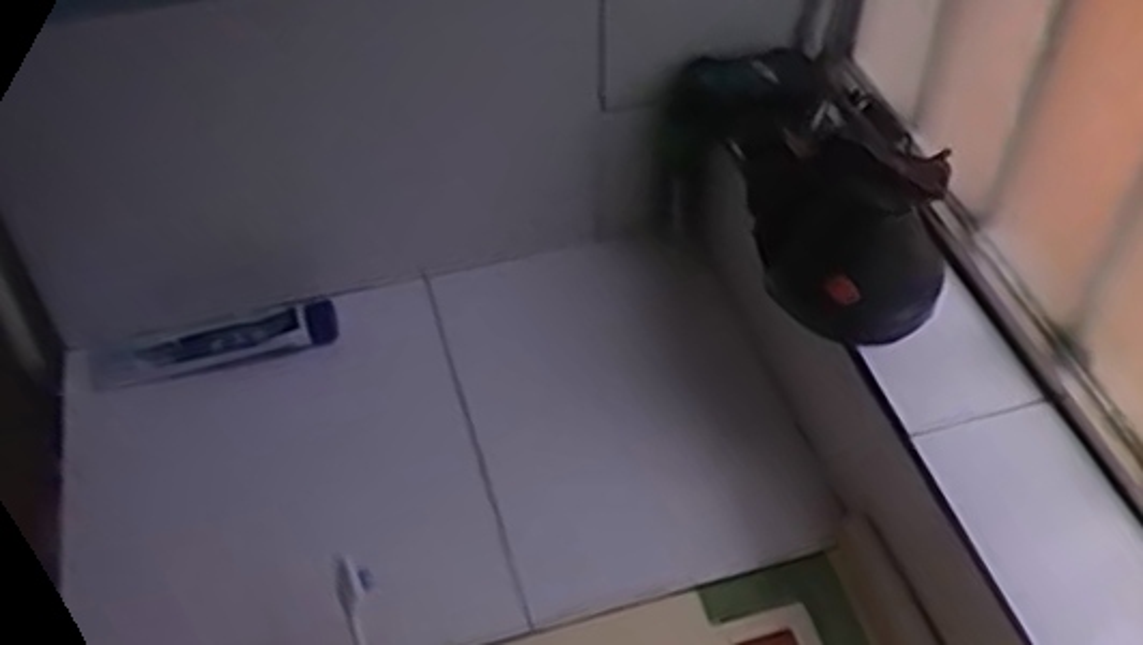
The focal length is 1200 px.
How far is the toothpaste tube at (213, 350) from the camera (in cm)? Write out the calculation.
Opposite edges: (90, 371), (337, 317)
True size ≈ 18.5 cm
Size in the image = sqrt((337 - 90)^2 + (371 - 317)^2) = 253 px
Distance from the camera = focal length * true size / size in the image = 1200 * 18.5 / 253 = 87.7 cm
